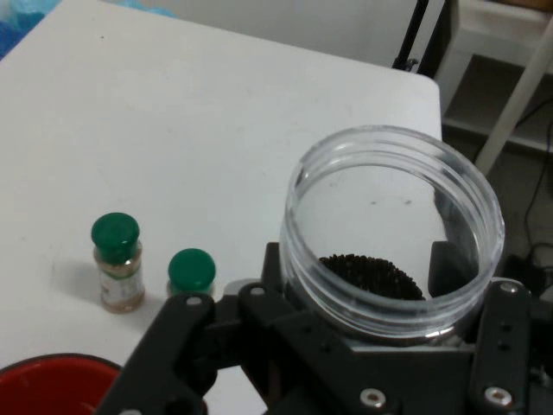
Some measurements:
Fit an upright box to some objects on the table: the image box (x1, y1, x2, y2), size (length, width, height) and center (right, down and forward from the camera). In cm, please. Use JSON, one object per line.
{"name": "spice jar with green lid", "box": [92, 213, 144, 313], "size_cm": [3.5, 3.3, 10.2], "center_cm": [-13.2, 5.3, 44.8]}

